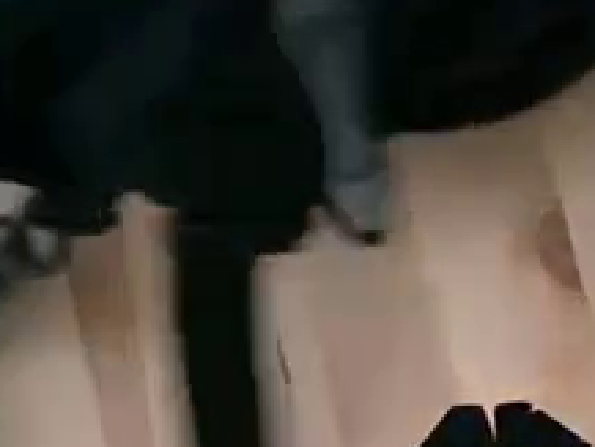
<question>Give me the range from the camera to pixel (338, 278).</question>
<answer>approx. 28.4 cm</answer>
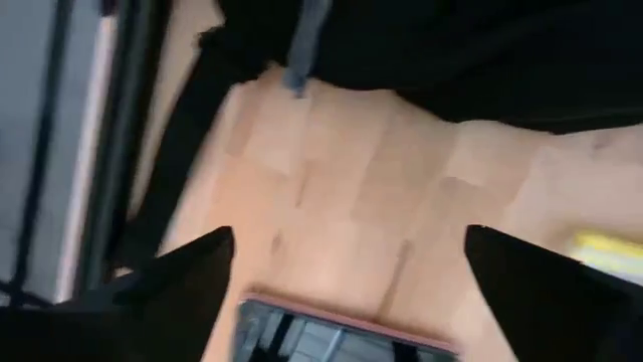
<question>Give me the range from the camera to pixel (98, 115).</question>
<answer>approx. 20.2 cm</answer>
